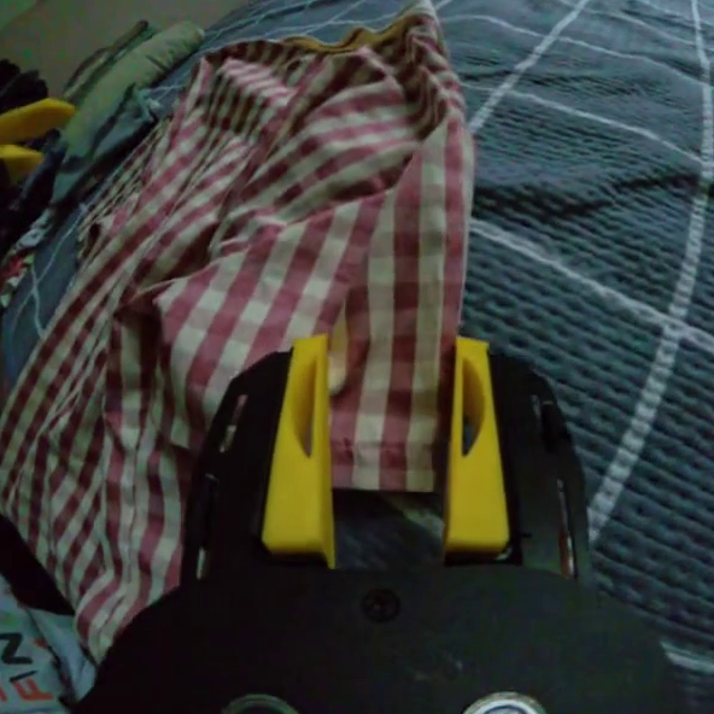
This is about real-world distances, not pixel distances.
| spatial distance point 706,287 to point 669,537 | 7.5 inches |
| point 669,537 or point 536,180 farther away | Point 536,180 |
| point 566,211 z distance from camera | 9.1 inches |
| which nearer point 665,587 vs point 706,287 | Point 665,587 |
| straight-line distance point 536,180 to point 665,587 | 13.2 inches |
| point 680,153 z distance from camera | 7.9 inches |
| point 696,423 camera depth | 5.9 inches |
